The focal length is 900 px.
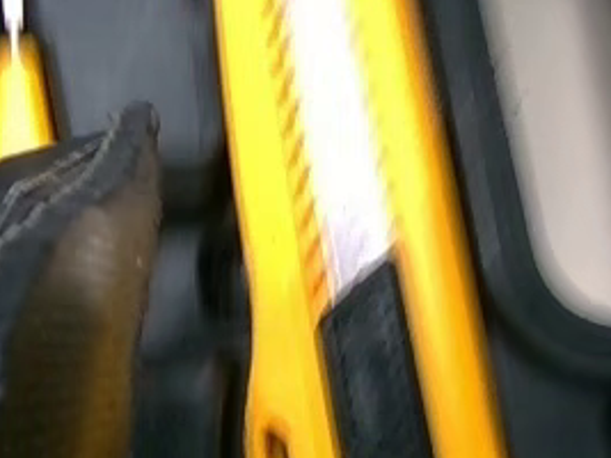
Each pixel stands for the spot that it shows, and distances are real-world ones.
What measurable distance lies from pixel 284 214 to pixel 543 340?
0.04 meters

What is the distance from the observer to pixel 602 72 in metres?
0.15

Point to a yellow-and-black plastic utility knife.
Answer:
(337, 172)

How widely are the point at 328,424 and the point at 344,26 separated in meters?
0.06

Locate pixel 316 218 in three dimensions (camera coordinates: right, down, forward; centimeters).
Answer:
(0.2, -0.2, 13.5)

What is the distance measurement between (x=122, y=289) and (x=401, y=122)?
2.49 inches

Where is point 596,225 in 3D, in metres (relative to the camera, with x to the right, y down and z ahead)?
(0.048, -0.001, 0.146)

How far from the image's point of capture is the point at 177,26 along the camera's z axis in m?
0.15

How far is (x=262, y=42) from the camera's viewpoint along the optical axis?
0.14 m

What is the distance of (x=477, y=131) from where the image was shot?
0.15 m

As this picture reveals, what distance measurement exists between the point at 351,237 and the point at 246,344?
0.02 m

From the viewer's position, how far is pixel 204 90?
143 mm

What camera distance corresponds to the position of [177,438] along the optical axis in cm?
13.0

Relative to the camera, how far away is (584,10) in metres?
0.16

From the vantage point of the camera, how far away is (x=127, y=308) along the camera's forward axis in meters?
0.09
